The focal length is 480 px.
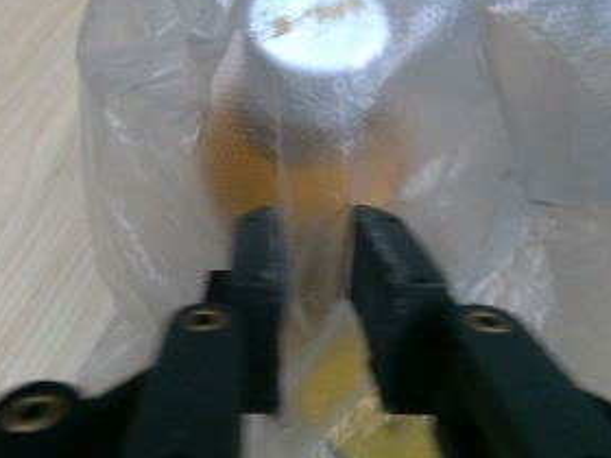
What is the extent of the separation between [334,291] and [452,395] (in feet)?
0.166

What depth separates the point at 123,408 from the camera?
0.063m

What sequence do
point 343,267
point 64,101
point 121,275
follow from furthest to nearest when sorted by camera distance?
point 64,101, point 121,275, point 343,267

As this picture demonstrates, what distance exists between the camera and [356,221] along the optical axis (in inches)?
3.94

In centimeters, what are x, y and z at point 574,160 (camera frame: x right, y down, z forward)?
(15.5, -4.0, 28.1)

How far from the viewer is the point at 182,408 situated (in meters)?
0.053

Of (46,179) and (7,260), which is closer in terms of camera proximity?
(7,260)

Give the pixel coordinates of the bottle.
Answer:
(308,118)

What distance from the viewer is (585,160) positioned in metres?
0.282

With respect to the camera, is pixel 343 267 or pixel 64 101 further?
pixel 64 101

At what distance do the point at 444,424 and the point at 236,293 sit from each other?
3.9cm

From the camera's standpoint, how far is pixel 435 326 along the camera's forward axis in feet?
0.256

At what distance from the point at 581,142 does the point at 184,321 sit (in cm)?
28.6

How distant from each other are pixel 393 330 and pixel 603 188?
256 mm

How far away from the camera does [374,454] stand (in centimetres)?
20.8

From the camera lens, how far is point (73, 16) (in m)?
0.318

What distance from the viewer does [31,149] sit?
26.7 cm

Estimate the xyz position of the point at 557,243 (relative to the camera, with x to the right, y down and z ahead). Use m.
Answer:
(0.135, 0.007, 0.262)
